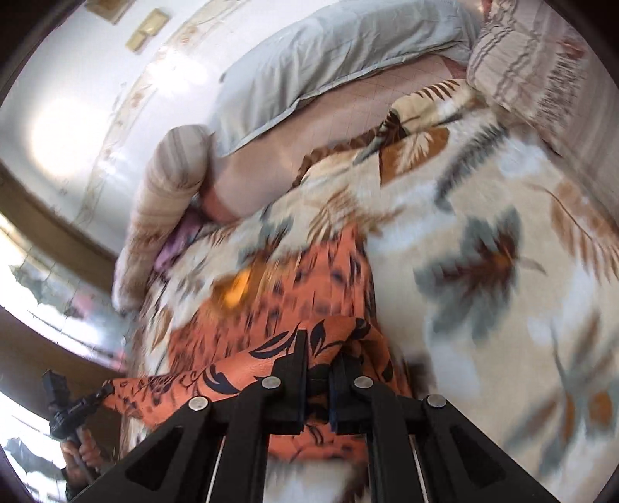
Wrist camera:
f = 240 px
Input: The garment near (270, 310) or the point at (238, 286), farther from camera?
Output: The point at (238, 286), I'd say.
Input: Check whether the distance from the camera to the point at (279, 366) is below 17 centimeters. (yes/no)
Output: yes
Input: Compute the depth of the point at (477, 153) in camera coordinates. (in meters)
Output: I'd estimate 0.26 meters.
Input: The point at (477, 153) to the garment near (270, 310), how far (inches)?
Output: Just about 15 inches.
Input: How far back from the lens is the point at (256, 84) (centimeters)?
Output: Its depth is about 33 centimeters.
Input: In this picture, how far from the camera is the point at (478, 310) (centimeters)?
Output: I'd say 19 centimeters.
